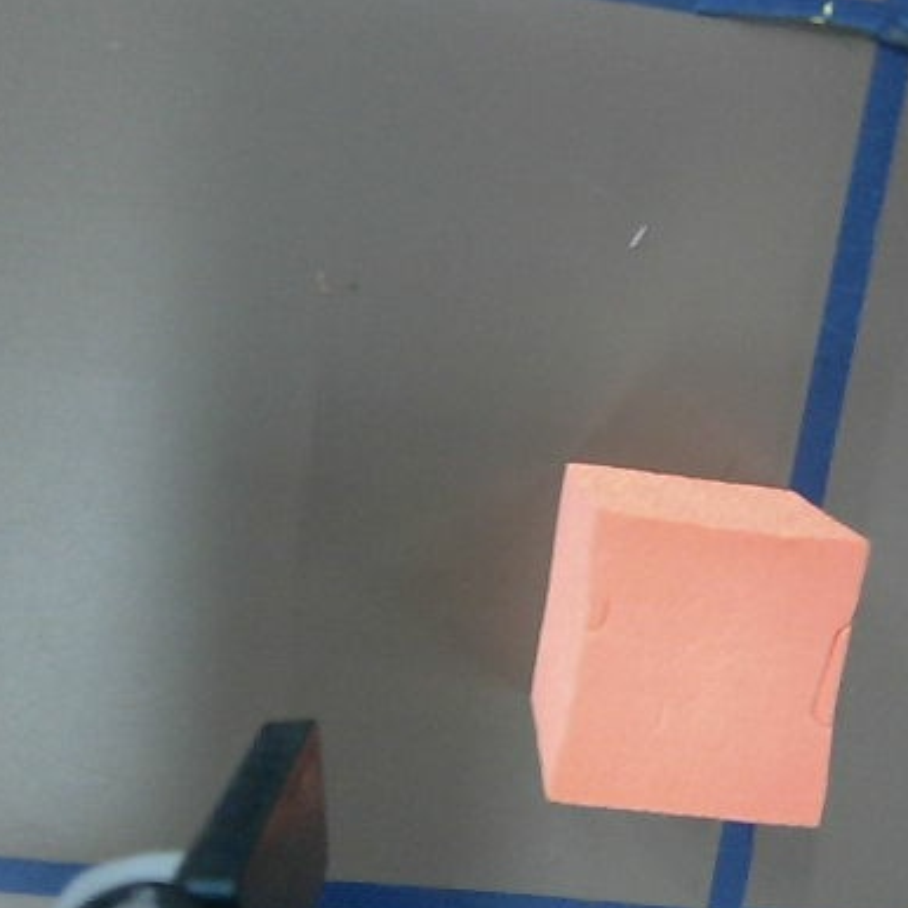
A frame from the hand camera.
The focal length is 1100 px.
Distance the end effector must still advance to draw level with the orange block (mm)? Leave out the unit.
=> 67
From the wrist camera, does the orange block show up left or right of the gripper?
=> right
